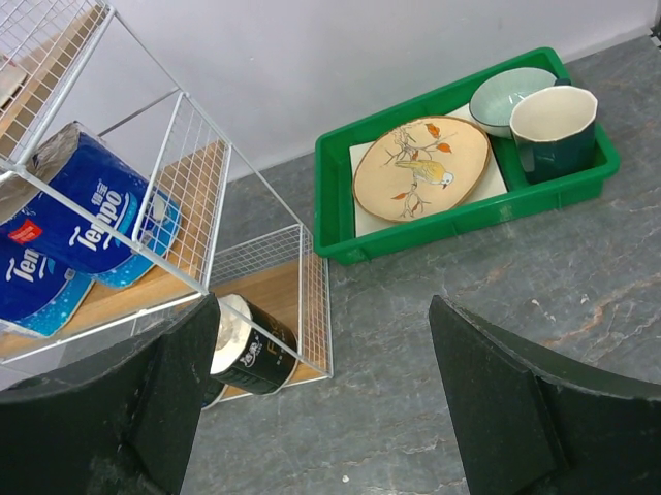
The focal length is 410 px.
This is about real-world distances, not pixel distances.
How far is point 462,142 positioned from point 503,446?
1.812 ft

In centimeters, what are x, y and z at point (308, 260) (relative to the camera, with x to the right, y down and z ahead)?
(-3.1, 1.9, 62.2)

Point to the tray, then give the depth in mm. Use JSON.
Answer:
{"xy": [444, 225], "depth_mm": 509}

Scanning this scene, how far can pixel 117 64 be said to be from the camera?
2.197 ft

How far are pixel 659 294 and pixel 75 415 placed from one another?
500mm

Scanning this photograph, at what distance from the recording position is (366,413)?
1.544 ft

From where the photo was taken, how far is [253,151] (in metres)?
0.821

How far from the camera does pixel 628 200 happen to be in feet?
1.505

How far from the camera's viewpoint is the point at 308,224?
68.0 centimetres

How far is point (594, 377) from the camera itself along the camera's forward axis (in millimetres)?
74

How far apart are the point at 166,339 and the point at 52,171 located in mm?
263

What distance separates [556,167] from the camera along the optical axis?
441mm

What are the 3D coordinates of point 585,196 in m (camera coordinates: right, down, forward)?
(0.303, -0.061, 0.473)

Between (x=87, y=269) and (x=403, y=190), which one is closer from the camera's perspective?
(x=87, y=269)

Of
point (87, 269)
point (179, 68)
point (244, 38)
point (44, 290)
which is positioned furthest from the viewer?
point (179, 68)

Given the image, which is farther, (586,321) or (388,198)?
(388,198)

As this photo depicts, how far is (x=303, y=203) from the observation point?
0.713 meters

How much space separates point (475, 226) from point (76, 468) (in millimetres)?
511
